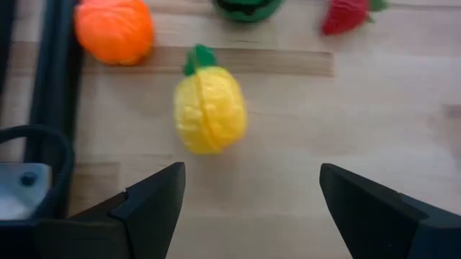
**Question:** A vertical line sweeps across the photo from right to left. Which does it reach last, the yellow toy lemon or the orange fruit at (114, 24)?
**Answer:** the orange fruit

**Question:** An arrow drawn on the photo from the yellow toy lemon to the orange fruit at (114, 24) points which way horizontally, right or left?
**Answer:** left

